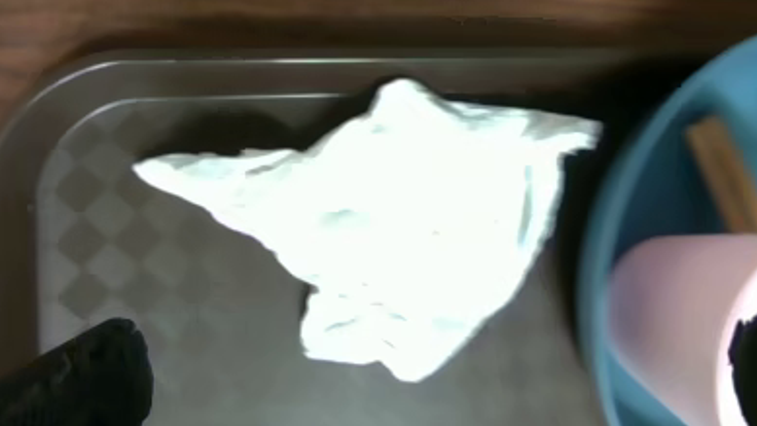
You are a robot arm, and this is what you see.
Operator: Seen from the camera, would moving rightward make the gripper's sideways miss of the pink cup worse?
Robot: no
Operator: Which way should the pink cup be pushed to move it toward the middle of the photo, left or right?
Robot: left
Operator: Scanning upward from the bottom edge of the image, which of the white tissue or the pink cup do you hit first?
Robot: the pink cup
